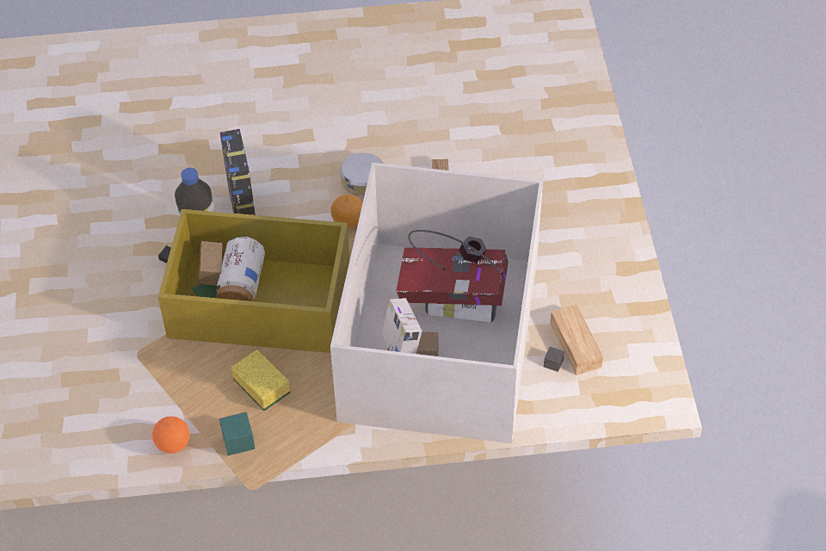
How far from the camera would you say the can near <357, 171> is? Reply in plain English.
The distance from the camera to the can near <357, 171> is 3.10 m.
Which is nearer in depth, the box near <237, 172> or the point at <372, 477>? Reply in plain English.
Depth-wise, of the box near <237, 172> and the point at <372, 477>, the nearer is the box near <237, 172>.
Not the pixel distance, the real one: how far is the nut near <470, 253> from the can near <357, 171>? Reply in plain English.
The can near <357, 171> lies at a distance from the nut near <470, 253> of about 0.38 m.
